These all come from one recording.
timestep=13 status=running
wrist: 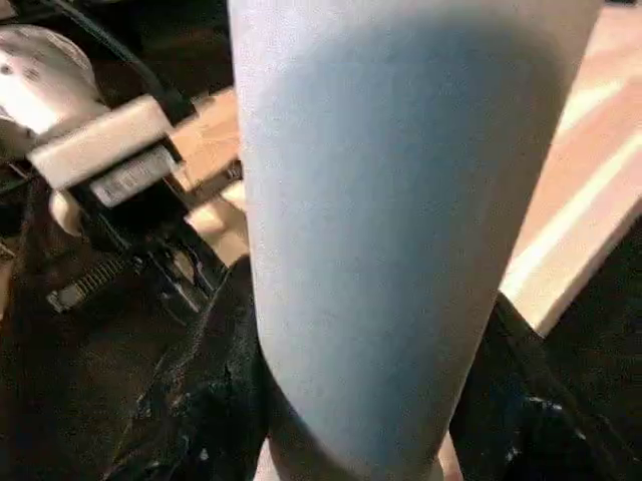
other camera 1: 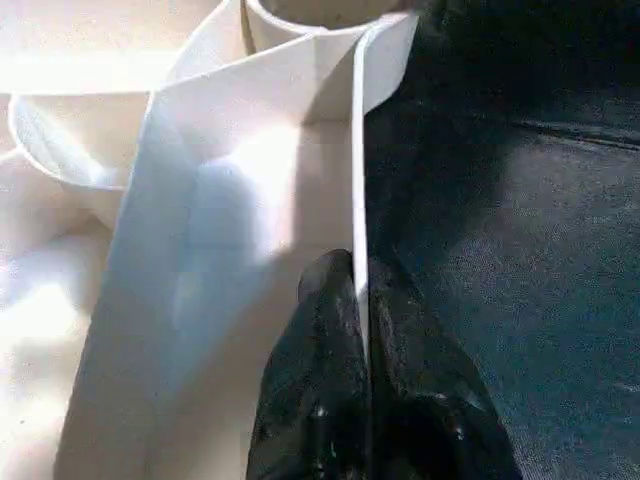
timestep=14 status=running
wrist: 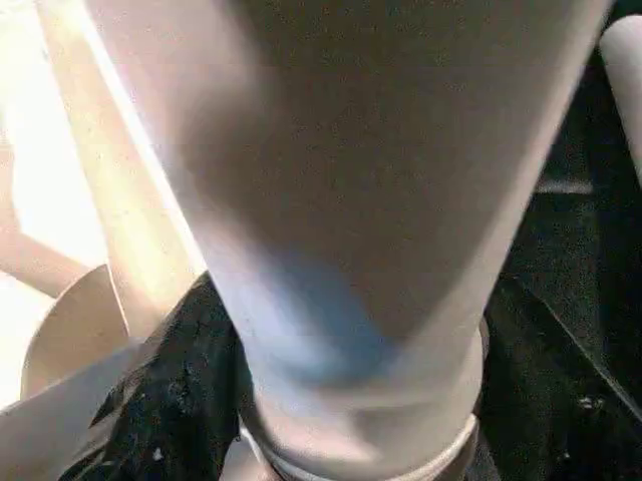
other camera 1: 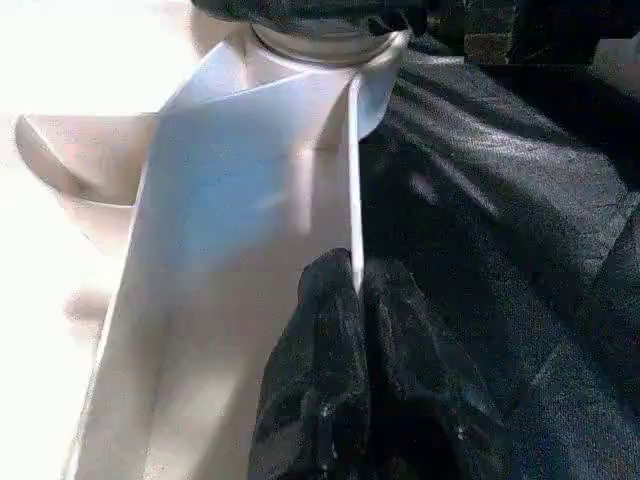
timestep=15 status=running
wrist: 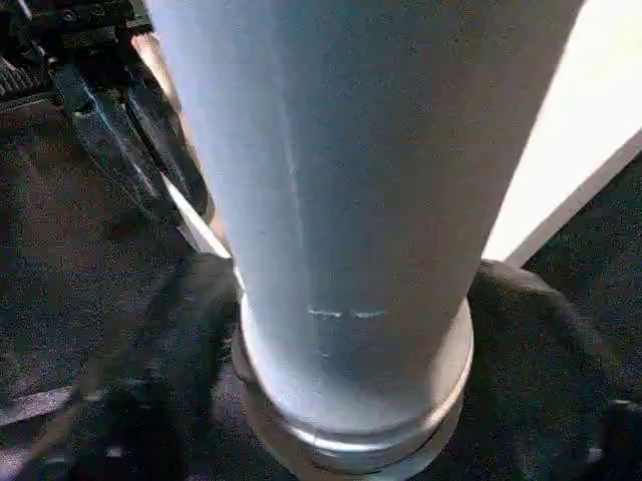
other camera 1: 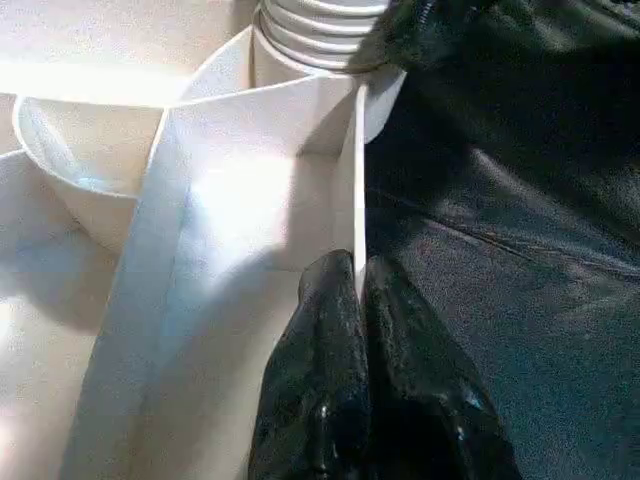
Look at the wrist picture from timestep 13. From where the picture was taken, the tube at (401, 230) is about 48 mm away.
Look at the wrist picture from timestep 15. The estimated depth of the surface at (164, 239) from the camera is 190 mm.
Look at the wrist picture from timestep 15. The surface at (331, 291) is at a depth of 54 mm.
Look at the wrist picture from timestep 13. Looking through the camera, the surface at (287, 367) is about 66 mm away.
